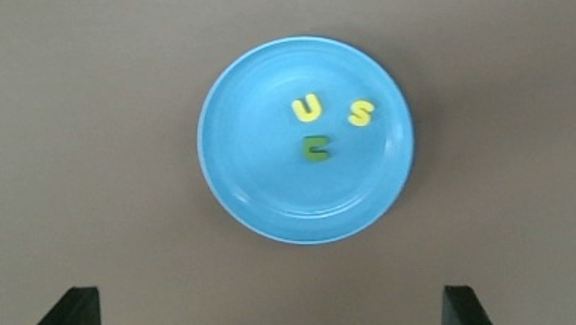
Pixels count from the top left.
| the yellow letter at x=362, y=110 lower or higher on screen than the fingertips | Higher. |
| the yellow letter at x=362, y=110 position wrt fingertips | 0.06m to the right, 0.00m up, 0.38m forward. |
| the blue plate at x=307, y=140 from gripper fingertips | 0.38m. |
